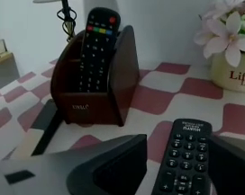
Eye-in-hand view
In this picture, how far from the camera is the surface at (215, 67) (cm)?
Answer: About 21.3 cm from the camera.
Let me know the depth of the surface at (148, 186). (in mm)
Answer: The depth is 133 mm.
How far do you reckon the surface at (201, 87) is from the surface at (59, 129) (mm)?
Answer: Close to 263 mm.
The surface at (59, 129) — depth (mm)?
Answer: 232 mm, roughly.
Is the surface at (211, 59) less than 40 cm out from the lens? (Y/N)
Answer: Y.
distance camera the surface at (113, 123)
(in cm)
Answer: Looks like 21.4 cm.
